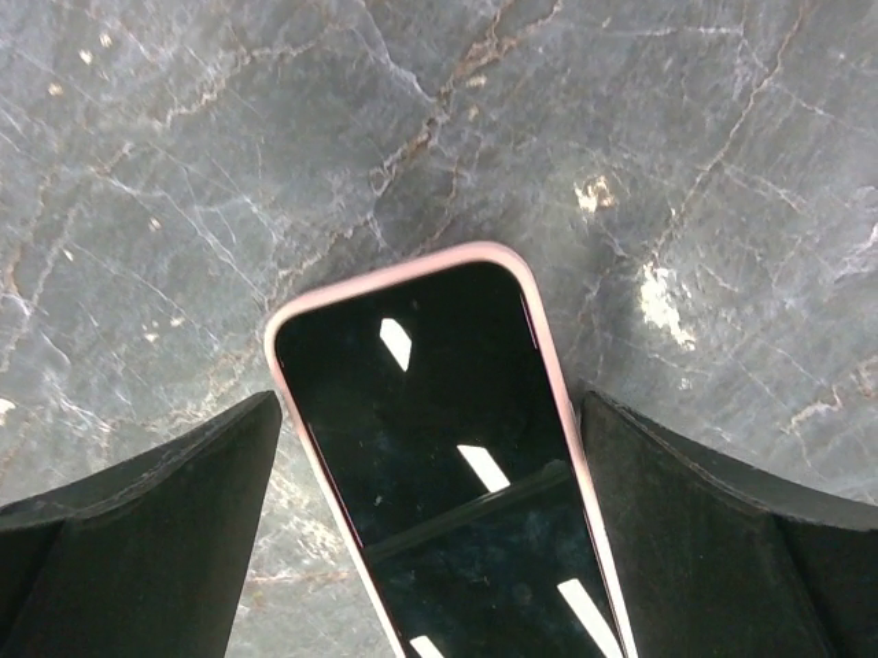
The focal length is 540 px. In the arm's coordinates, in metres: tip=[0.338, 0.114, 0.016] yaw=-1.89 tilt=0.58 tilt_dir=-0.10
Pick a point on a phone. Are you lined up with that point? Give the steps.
Phone: pixel (453, 468)
Spot straight below the gripper: (429, 404)
Error right in the picture: about 0.007 m
Error up in the picture: about -0.019 m
Picture right, in the arm's axes = (cos(yaw), sin(yaw)) = (cos(-1.89), sin(-1.89)) = (-0.314, -0.949)
Picture up, in the arm's axes = (-sin(yaw), cos(yaw)) = (0.949, -0.314)
Move = error right * picture right + error up * picture up = 0.007 * (-0.314, -0.949) + (-0.019) * (0.949, -0.314) = (-0.020, -0.001) m
New position = tip + move = (0.338, 0.114) + (-0.020, -0.001) = (0.318, 0.113) m
Distance to move = sqrt((-0.020)^2 + (-0.001)^2) = 0.02002 m
Lined up (within 0.02 m)? 0.02002 >= 0.02, so no
